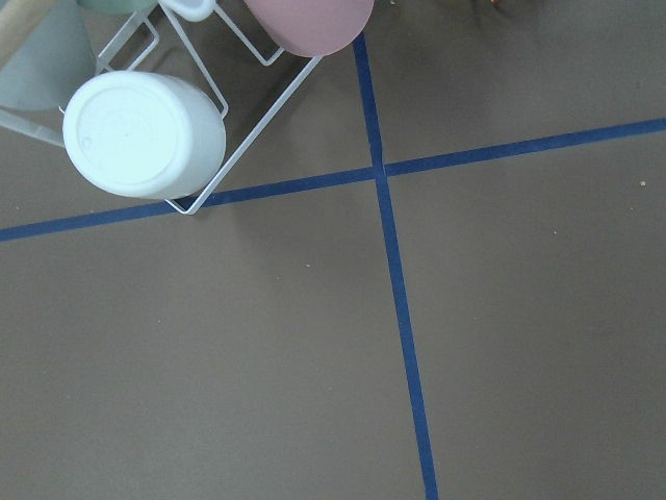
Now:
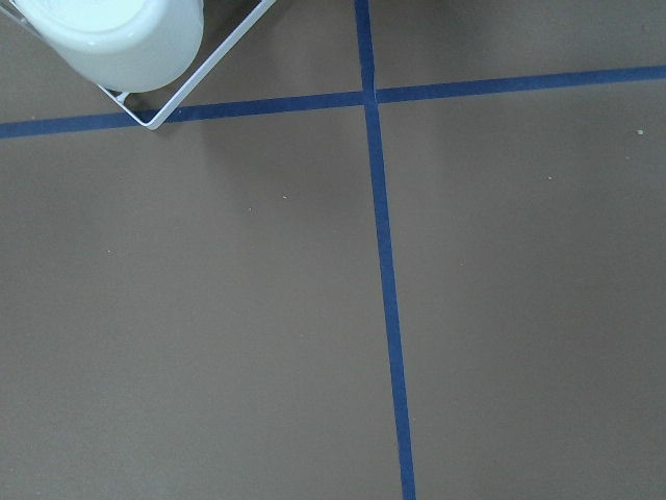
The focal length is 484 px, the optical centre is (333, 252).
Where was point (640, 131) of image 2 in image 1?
[642, 183]
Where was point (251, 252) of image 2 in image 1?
[281, 316]
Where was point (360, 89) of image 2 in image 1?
[370, 165]
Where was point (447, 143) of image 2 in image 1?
[454, 207]
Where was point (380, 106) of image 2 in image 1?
[389, 179]
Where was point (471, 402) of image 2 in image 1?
[493, 447]
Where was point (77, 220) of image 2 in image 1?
[132, 296]
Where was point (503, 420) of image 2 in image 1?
[524, 463]
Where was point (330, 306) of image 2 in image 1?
[354, 362]
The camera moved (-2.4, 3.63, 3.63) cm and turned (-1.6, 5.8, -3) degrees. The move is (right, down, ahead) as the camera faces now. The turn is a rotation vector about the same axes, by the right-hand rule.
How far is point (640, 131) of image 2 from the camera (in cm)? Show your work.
In image 1: (642, 183)
Lens distortion: small
Without the rotation = (642, 183) rotated by (1.6, -5.8, 3) degrees = (581, 188)
Disparity in x = 581 - 640 = -59 px
Pixels from centre = 581 - 333 = 248 px
Depth = (focal length × move right - pixels from centre × move ahead) / disparity = (484 × (-2.4) - 248 × 3.63) / (-59) = (-1161.6 - 900.24) / (-59) = -2061.84 / (-59) = 34.9 cm
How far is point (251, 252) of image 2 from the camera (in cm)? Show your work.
In image 1: (281, 316)
Lens distortion: small
Without the rotation = (281, 316) rotated by (1.6, -5.8, 3) degrees = (228, 299)
Disparity in y = 299 - 252 = 47 px
Pixels from centre = 299 - 252 = 47 px
Depth = (focal length × move down - pixels from centre × move ahead) / disparity = (484 × 3.63 - 47 × 3.63) / 47 = (1756.92 - 170.61) / 47 = 1586.31 / 47 = 33.8 cm
